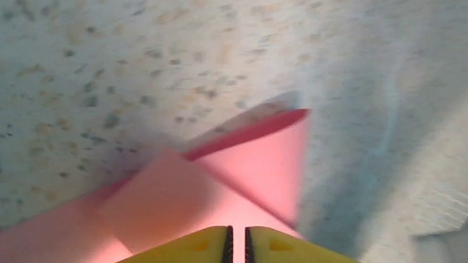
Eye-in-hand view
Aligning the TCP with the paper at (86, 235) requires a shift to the left.
